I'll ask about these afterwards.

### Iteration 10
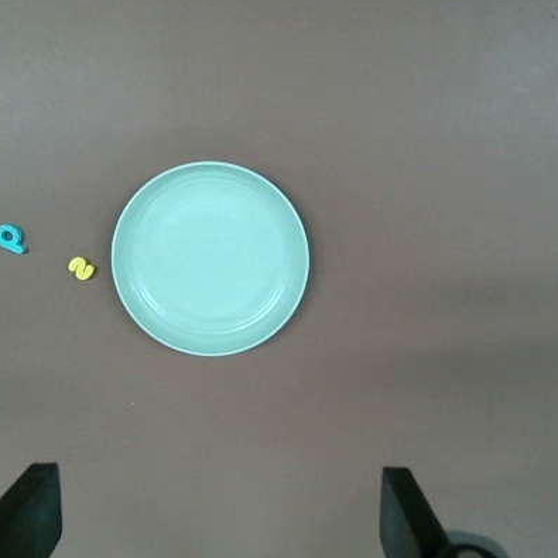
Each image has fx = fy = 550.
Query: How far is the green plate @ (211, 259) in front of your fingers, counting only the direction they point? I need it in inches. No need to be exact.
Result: Something like 16 in.
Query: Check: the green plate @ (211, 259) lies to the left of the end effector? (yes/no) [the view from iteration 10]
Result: yes

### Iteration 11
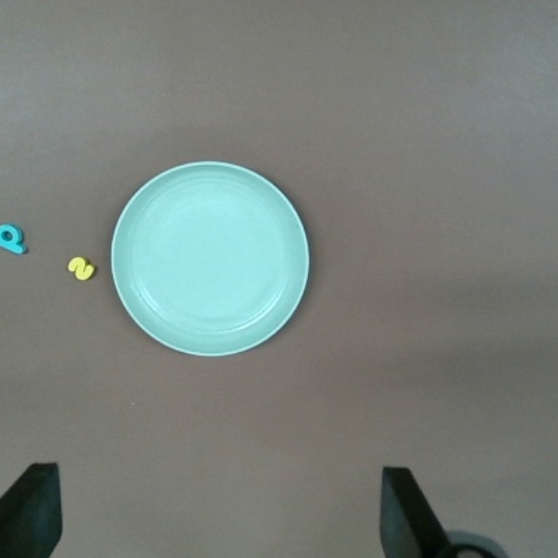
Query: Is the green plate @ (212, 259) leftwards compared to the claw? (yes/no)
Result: yes
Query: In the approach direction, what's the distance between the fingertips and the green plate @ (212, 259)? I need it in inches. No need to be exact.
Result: Around 16 in to go.
